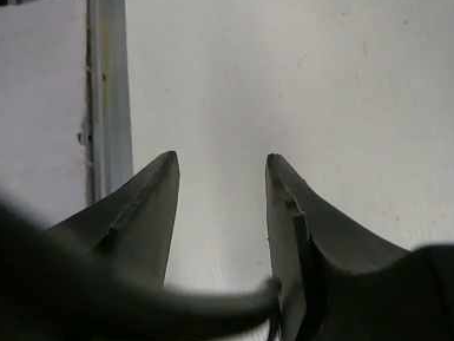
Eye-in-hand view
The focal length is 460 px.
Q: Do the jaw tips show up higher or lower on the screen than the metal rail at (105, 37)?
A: lower
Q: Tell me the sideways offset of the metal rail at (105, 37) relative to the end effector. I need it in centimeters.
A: 12.7 left
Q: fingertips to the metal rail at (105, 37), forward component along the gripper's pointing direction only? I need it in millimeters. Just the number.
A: 260
